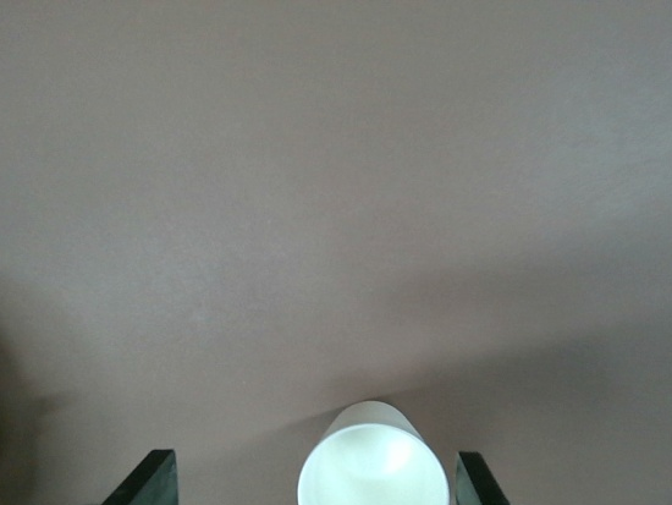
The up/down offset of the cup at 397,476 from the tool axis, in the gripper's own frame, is 6.7 cm down.
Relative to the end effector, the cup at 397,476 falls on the right.
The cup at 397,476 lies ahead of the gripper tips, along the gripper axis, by 14.2 cm.
